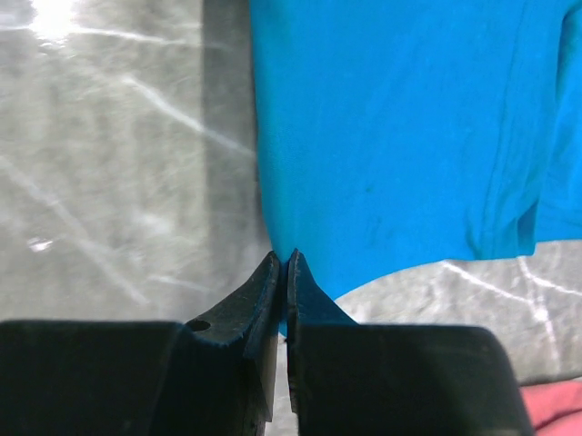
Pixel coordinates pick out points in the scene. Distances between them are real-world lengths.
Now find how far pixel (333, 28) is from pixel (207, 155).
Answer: 0.087 metres
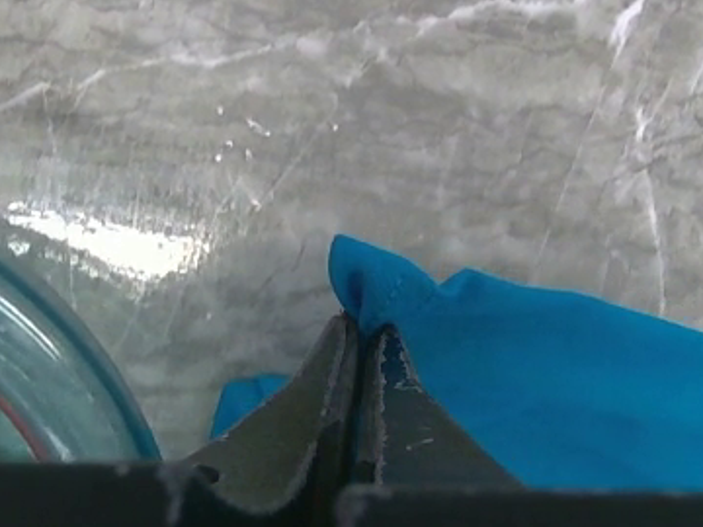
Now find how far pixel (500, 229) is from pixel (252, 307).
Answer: 0.076 metres
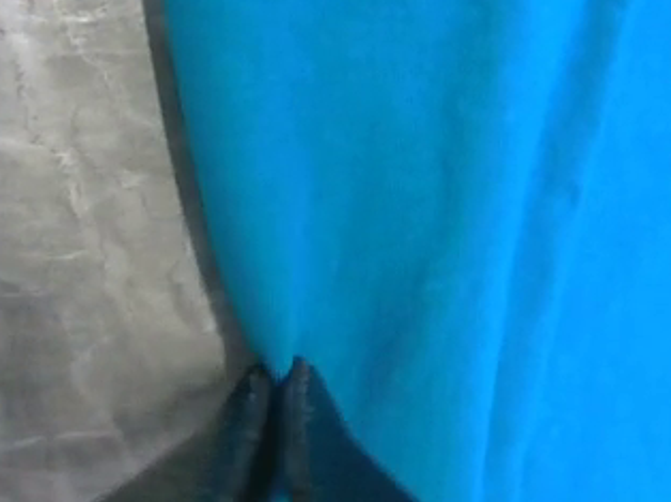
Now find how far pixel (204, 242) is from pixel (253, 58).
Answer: 0.031 metres
